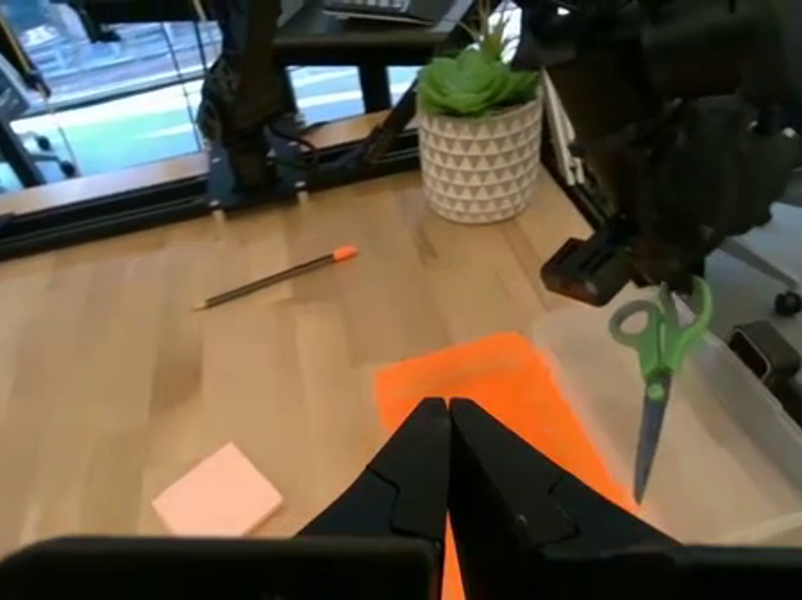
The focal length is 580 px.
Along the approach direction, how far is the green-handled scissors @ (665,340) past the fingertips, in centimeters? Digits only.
27.9
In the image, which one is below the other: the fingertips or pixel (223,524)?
pixel (223,524)
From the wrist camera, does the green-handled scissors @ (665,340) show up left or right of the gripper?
right
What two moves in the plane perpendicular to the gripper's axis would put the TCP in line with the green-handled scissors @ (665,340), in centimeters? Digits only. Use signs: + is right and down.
17.7, 9.0
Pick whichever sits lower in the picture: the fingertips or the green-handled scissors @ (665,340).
the fingertips
